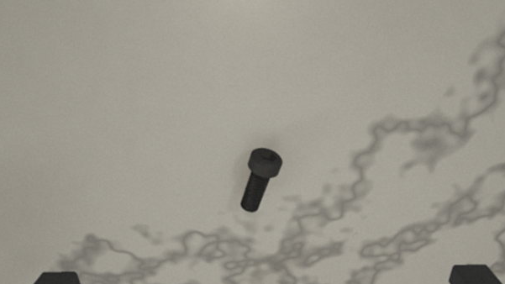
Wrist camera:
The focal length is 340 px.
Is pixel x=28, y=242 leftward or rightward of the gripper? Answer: left
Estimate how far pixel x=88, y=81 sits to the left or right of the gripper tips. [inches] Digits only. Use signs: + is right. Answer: -2.3
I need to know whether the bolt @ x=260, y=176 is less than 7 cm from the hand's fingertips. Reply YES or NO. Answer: YES.
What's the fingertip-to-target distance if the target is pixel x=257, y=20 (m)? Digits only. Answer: 0.077
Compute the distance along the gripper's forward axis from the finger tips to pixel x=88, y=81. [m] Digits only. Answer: 0.037
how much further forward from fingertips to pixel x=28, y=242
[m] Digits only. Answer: 0.046
